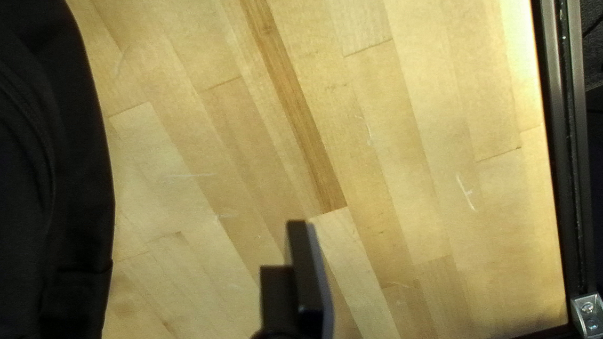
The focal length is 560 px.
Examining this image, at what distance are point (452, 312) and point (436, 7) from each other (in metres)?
0.25

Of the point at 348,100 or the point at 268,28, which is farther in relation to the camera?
the point at 348,100

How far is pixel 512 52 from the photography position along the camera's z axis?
1.093ft

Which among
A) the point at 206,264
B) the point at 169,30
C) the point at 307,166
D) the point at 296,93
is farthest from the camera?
the point at 206,264

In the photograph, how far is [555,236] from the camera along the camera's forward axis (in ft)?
1.36

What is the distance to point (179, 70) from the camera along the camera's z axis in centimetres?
31.6

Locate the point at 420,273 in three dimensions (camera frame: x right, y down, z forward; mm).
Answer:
(88, 79, 424)

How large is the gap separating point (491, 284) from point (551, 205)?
7.8 centimetres

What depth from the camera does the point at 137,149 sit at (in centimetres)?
34.1

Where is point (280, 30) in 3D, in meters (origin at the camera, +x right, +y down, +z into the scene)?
(-0.012, -0.076, 0.310)

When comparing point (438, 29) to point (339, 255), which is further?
point (339, 255)

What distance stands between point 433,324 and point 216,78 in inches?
10.79

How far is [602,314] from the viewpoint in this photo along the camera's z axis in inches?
17.79

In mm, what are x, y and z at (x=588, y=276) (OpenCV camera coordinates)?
(213, 81, 438)

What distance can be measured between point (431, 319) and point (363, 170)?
6.33 inches

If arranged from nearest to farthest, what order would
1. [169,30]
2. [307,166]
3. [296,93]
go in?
[169,30], [296,93], [307,166]

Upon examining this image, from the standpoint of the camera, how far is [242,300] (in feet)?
1.39

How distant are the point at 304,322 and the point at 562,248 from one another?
0.37m

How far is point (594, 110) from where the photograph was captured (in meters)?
1.28

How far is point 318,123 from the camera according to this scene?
0.34 metres

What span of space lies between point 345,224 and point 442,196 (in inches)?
2.65

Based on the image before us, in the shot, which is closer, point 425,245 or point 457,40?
point 457,40

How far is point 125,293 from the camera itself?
40.8 centimetres
